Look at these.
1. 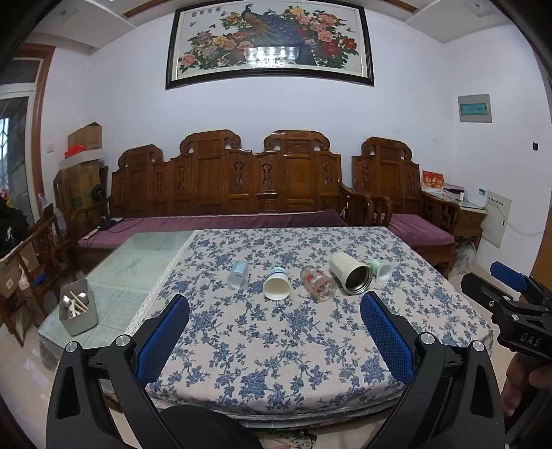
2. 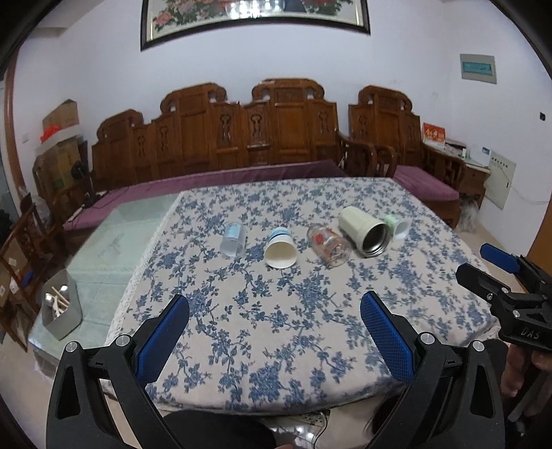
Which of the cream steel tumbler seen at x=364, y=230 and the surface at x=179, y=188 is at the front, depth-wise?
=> cream steel tumbler seen at x=364, y=230
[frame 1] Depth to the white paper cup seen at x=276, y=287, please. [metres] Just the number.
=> 0.54
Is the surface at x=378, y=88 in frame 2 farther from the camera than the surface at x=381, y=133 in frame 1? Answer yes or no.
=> no
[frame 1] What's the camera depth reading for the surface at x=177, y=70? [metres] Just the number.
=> 1.29
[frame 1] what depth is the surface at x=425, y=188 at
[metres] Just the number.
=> 1.59
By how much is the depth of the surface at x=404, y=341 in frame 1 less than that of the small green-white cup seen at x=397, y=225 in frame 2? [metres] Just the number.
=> 0.43
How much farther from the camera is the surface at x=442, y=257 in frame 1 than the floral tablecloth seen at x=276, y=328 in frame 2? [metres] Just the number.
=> 0.81
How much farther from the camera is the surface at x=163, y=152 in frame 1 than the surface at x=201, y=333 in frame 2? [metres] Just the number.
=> 1.24
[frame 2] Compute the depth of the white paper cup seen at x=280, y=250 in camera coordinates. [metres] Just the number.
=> 0.45
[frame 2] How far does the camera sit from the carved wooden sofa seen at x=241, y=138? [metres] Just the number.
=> 1.39
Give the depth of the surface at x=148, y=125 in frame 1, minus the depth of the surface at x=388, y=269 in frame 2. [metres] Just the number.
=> 1.04
